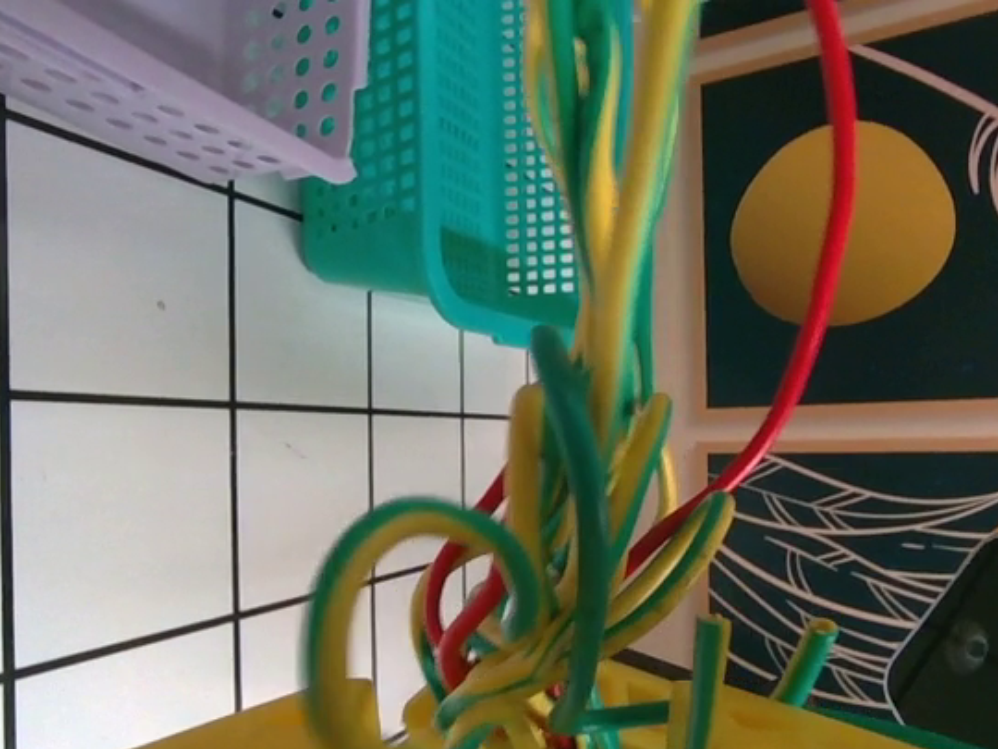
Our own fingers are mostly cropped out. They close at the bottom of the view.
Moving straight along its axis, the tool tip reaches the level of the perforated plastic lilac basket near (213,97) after 19.3 centimeters.
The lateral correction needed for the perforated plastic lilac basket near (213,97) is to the left.
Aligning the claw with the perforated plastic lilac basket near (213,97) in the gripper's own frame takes 10.0 centimeters left and 7.0 centimeters up.
